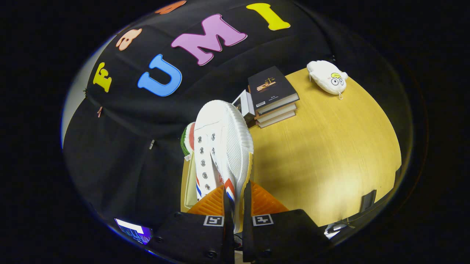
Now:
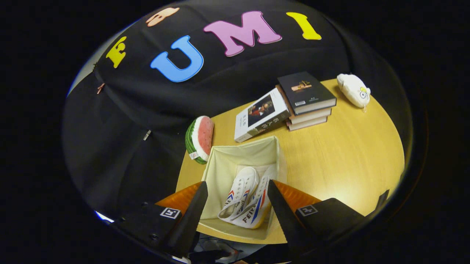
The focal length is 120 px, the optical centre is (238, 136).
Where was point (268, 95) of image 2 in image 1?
[239, 98]
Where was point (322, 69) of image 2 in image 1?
[299, 57]
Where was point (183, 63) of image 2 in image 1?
[164, 79]
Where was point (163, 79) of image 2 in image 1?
[153, 95]
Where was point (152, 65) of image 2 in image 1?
[139, 85]
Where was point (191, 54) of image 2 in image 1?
[168, 70]
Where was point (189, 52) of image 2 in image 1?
[166, 69]
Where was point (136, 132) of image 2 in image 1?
[142, 143]
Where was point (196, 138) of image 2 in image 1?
[188, 143]
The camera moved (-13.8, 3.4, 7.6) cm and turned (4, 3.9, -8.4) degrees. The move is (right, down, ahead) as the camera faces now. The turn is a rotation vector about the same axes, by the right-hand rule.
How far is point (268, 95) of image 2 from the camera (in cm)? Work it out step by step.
Match in image 1: (239, 98)
Lens distortion: too large to triangulate
Estimated depth ~ 49.6 cm
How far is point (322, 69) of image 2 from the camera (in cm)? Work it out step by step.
Match in image 1: (299, 57)
Lens distortion: too large to triangulate
Estimated depth ~ 55.1 cm
